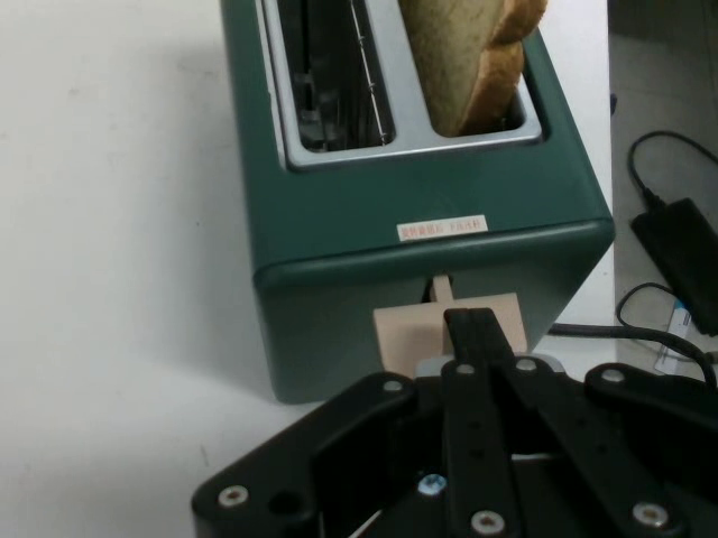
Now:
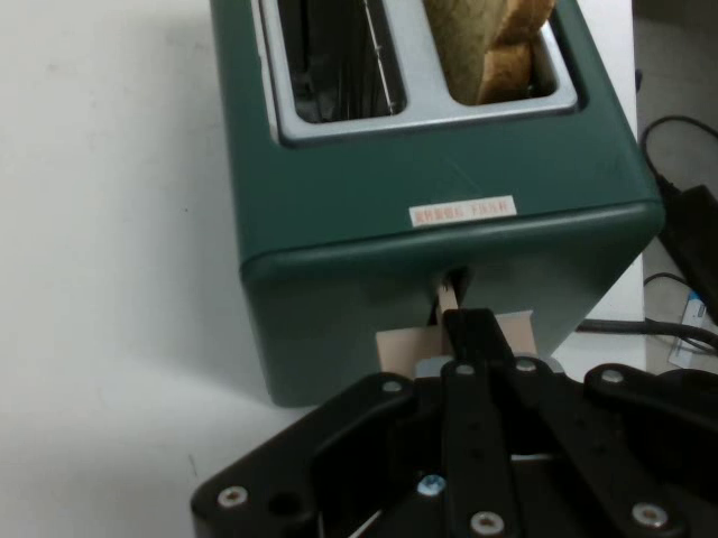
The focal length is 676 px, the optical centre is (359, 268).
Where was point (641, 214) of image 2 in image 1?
[593, 230]
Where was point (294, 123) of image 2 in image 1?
[299, 152]
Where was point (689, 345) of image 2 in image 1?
[675, 353]
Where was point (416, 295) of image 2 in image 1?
[407, 300]
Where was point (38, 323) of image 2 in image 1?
[62, 327]
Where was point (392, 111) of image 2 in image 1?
[383, 141]
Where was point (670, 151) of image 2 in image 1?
[656, 166]
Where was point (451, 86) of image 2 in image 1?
[433, 120]
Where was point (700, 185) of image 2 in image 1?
[685, 198]
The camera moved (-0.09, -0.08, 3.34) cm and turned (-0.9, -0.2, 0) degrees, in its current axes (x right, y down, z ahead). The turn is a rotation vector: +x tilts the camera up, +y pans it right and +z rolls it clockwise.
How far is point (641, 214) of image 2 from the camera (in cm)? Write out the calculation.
Match in image 1: (593, 230)
Lens distortion: small
Corrected for the turn = (593, 230) rotated by (0.9, 0.2, 0) degrees = (596, 219)
Disparity in x = 596 − 641 = -45 px
Pixels from centre = 596 − 359 = 237 px
Depth = (focal length × move right − pixels from centre × move ahead) ÷ disparity = (676 × (-0.09) − 237 × 3.34) ÷ (-45) = (-60.84 − 791.58) ÷ (-45) = -852.42 ÷ (-45) = 18.9 cm
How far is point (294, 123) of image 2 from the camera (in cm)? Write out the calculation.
Match in image 1: (299, 152)
Lens distortion: small
Corrected for the turn = (299, 152) rotated by (0.9, 0.2, 0) degrees = (301, 141)
Disparity in y = 141 − 123 = 18 px
Pixels from centre = 141 − 268 = -127 px
Depth = (focal length × move down − pixels from centre × move ahead) ÷ disparity = (676 × (-0.08) − (-127) × 3.34) ÷ 18 = (-54.08 − (-424.18)) ÷ 18 = 370.1 ÷ 18 = 20.6 cm
